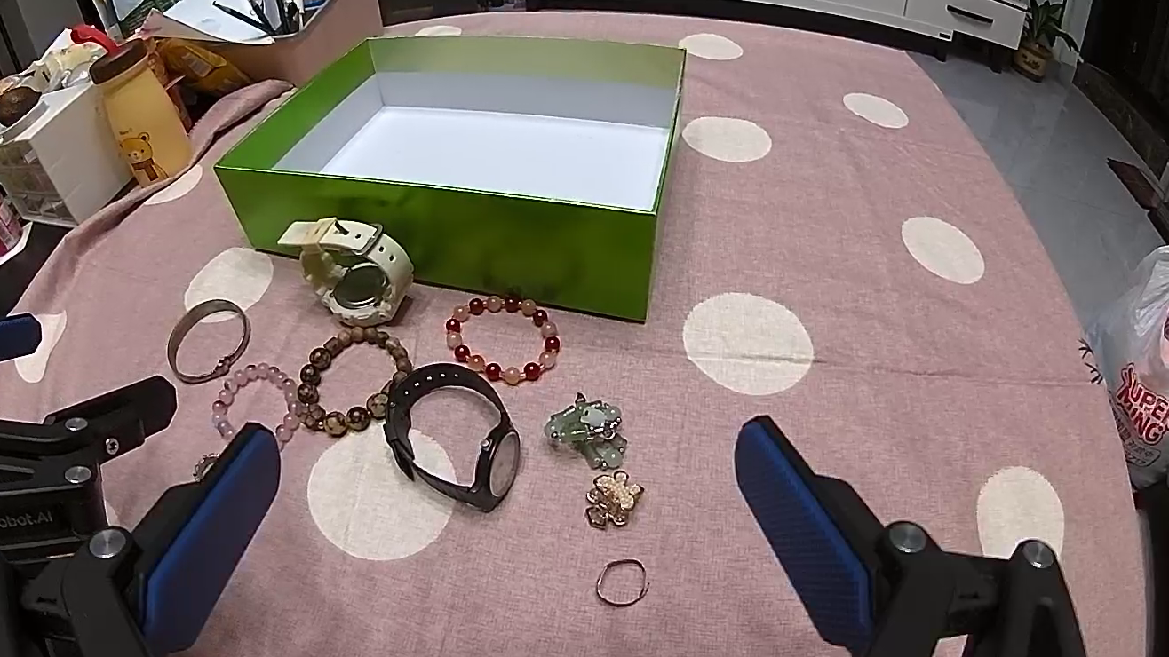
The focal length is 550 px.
> Splitting the picture with one vertical line so the cream watch and the gold flower charm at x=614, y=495 land on different sides, which side gets the gold flower charm: left or right? Answer in JSON.
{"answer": "right"}
> Is a rightward move in the image the correct choice for getting from the cream watch to the gold flower charm? Answer in JSON.
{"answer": "yes"}
> A tally swapped the sizes of the two items. Which item, the box at x=515, y=162 or the cream watch, did it record as the small one? Answer in JSON.
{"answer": "the box"}
